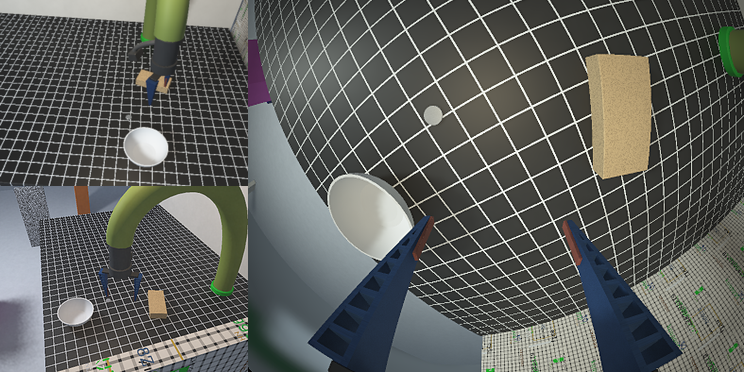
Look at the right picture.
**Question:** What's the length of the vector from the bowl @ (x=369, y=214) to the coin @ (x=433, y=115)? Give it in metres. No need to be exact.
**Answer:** Approximately 0.17 metres.

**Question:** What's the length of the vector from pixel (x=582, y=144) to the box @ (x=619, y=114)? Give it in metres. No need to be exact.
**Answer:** Approximately 0.05 metres.

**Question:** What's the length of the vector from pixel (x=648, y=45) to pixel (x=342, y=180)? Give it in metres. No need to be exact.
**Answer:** Approximately 0.38 metres.

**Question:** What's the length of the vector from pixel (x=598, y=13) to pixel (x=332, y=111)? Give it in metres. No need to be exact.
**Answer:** Approximately 0.33 metres.

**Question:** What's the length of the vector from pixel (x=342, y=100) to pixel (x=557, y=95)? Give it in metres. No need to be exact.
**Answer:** Approximately 0.24 metres.

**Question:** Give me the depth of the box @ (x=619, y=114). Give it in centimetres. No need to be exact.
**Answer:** Approximately 15 centimetres.

